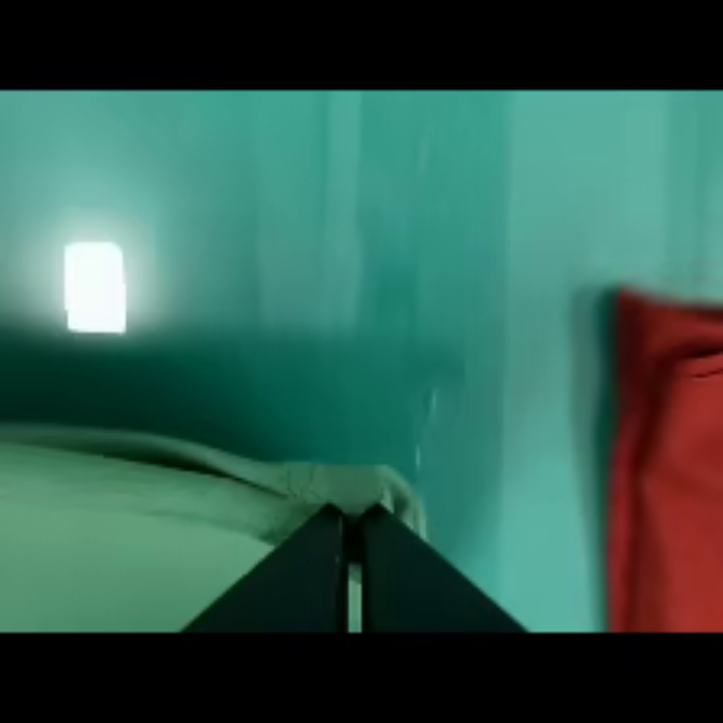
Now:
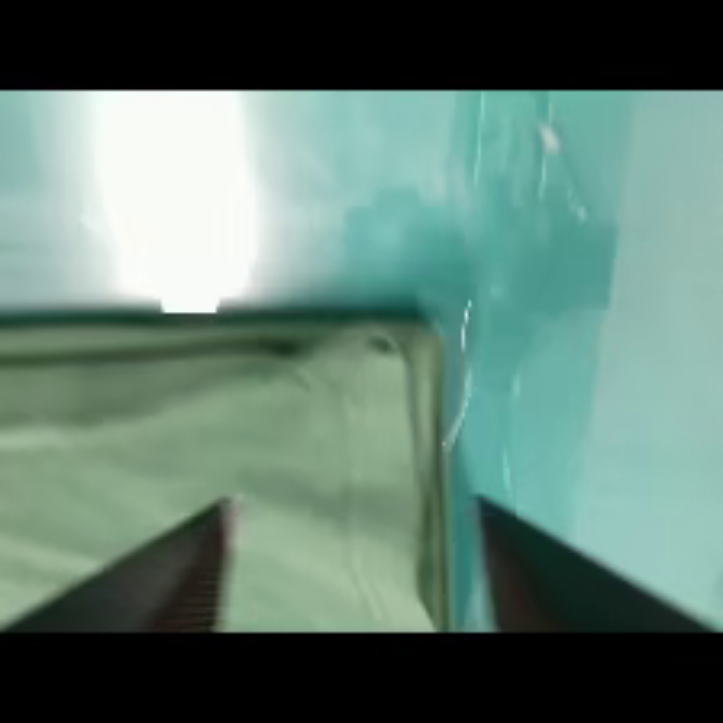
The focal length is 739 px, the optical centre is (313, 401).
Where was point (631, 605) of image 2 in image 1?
on the gripper
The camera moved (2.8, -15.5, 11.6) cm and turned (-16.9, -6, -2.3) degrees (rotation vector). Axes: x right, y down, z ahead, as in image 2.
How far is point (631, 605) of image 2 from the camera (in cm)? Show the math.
Match in image 1: it moves with the camera, so can't triangulate
Depth by eye: about 11.1 cm
